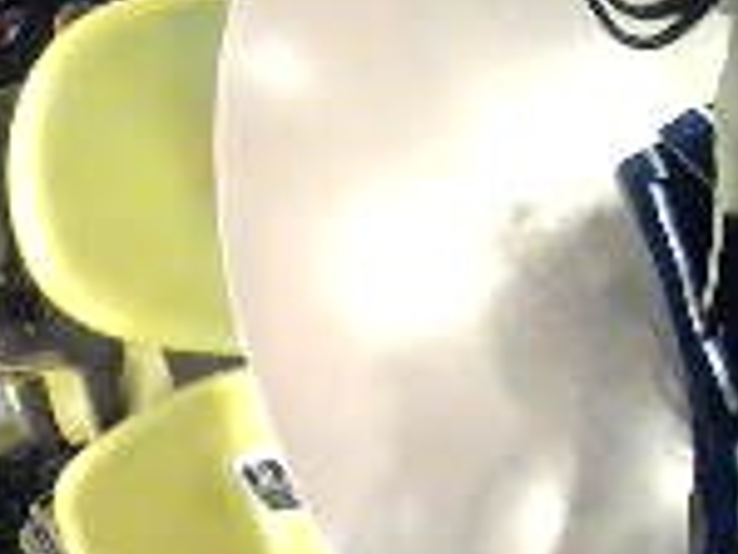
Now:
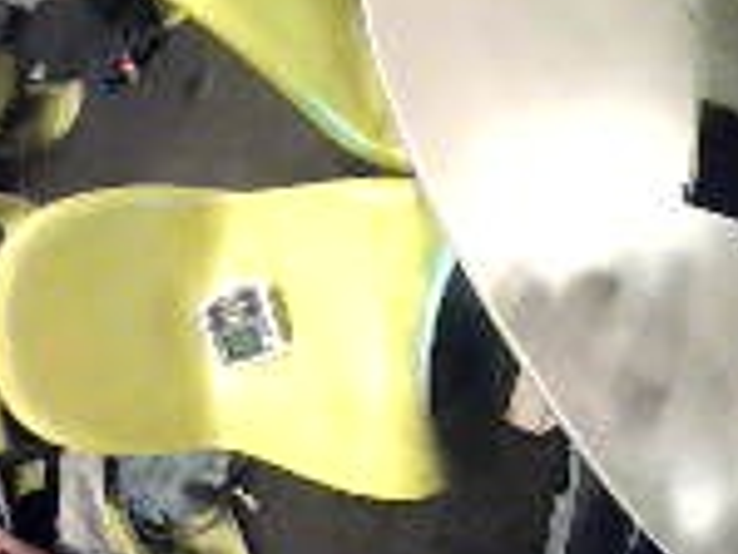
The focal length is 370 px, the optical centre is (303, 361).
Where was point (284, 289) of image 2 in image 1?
[302, 453]
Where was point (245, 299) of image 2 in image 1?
[270, 467]
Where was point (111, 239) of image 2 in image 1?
[142, 458]
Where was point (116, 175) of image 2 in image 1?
hidden
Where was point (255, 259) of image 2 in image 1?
[269, 427]
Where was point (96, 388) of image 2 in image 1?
out of view
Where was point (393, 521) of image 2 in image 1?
out of view
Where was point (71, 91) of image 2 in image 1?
hidden
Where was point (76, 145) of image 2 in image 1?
hidden
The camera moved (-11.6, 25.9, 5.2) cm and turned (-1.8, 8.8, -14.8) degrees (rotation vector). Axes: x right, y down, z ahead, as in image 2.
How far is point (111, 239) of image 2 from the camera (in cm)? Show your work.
In image 1: (142, 458)
Lens distortion: too large to triangulate
Estimated depth: about 52.9 cm
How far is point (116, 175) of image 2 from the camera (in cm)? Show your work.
In image 1: hidden, so can't triangulate
Estimated depth: about 155.8 cm
